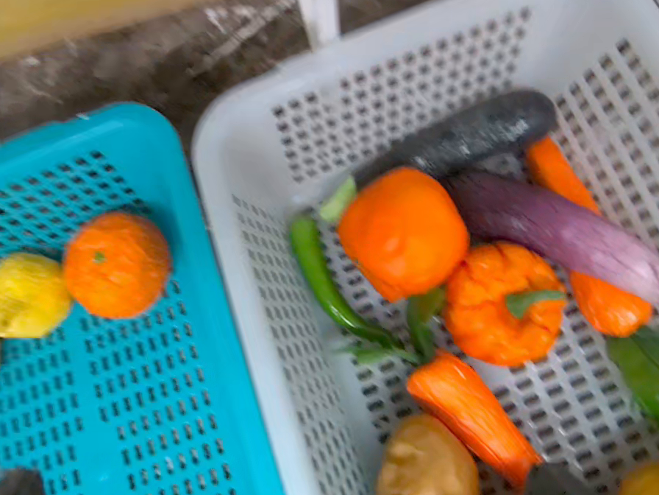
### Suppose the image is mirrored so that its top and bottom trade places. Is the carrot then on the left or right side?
right

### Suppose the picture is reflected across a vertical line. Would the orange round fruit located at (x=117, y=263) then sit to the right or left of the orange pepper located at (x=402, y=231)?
right

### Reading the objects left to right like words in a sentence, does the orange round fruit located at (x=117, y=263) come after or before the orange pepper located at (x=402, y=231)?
before

